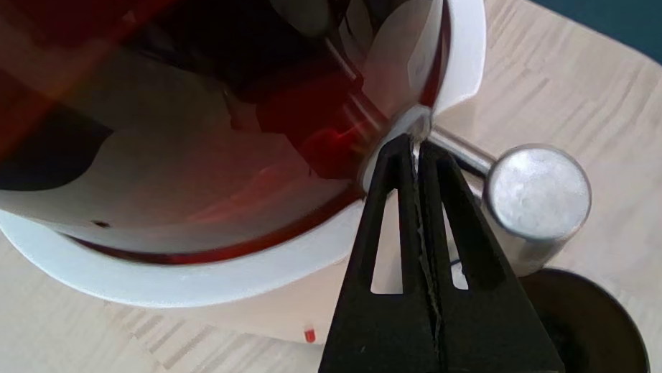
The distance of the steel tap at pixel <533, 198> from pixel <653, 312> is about 30.0 centimetres.
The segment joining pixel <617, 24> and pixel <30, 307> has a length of 89.8 centimetres.
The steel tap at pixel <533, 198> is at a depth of 10.7 centimetres.
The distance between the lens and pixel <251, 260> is 13.4 centimetres.
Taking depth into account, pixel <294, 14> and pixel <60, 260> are 11.4 centimetres apart.
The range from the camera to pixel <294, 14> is 9.1 centimetres.
